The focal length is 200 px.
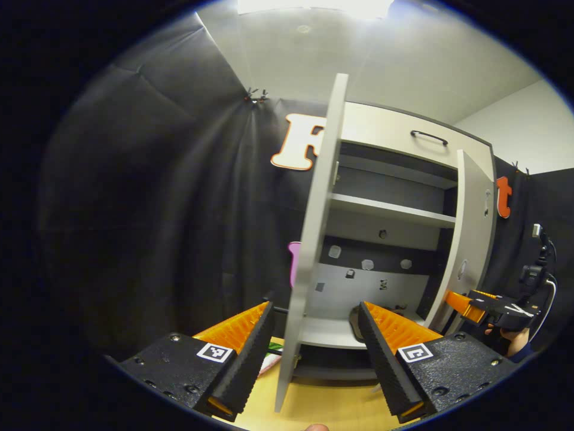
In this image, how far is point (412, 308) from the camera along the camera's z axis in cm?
61.7

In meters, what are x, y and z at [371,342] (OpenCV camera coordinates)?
(0.049, 0.091, 0.086)

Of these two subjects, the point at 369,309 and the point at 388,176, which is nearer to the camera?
the point at 369,309

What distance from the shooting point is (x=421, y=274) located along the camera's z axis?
62.4cm

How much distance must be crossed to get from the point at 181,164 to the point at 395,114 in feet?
2.497

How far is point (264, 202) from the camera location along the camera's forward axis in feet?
2.930

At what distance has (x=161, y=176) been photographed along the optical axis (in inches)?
22.26

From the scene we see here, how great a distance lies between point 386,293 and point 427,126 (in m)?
0.723

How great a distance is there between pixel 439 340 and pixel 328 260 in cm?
64.8

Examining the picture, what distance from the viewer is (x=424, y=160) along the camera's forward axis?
40.3 centimetres

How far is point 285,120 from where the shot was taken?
3.064 ft

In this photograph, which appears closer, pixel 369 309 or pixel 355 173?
pixel 369 309

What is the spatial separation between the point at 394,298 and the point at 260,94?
1.478 meters

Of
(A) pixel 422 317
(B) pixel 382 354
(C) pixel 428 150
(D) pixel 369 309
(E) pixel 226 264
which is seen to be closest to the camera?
(B) pixel 382 354

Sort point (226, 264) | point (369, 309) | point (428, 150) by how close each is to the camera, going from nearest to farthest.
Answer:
point (369, 309) < point (428, 150) < point (226, 264)

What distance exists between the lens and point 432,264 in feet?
1.982

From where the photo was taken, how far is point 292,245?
0.869m

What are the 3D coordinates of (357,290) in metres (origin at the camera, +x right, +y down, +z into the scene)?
(0.272, 0.337, 0.665)

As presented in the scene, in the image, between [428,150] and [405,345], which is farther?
[428,150]

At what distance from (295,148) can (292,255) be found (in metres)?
0.585

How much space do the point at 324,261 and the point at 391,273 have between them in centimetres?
28.4

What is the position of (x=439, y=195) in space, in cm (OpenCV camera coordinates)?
(65.3, -10.8, 63.3)

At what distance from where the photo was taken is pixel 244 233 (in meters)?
0.890
